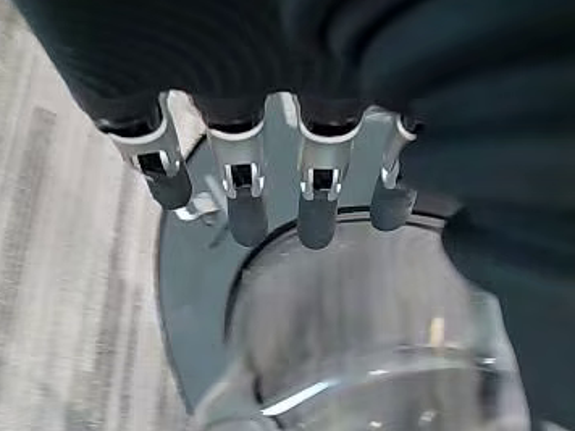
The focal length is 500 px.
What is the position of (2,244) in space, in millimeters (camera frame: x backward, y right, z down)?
(-629, -347, 38)

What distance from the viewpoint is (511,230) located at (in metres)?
0.064

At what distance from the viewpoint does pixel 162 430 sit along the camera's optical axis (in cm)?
63.4

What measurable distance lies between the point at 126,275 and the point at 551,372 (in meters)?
0.685

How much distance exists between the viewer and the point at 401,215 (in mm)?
156

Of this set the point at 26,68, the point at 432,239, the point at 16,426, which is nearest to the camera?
the point at 432,239

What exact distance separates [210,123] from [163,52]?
0.051m

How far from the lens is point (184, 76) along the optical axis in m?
0.089

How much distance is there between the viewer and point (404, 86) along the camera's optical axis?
0.065 meters

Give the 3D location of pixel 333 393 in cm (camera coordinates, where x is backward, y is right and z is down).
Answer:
(-27.8, 2.7, 10.3)

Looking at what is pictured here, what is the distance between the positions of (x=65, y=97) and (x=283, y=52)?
75.9 cm

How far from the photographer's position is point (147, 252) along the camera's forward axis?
72.9 cm

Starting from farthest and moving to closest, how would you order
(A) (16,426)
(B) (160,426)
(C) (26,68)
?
(C) (26,68) > (B) (160,426) > (A) (16,426)

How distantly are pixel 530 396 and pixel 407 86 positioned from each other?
4.9cm

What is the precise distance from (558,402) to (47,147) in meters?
0.750

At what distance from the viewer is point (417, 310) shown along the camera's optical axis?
25.2 centimetres

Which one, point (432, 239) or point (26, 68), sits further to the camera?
point (26, 68)

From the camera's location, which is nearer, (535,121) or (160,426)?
(535,121)

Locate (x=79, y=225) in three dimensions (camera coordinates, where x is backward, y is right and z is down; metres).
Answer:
(-0.692, -0.278, 0.016)

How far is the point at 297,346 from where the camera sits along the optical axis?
11.77 inches

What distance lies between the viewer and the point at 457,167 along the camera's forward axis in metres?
0.065

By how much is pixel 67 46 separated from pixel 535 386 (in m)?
0.088

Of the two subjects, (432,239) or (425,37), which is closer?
(425,37)
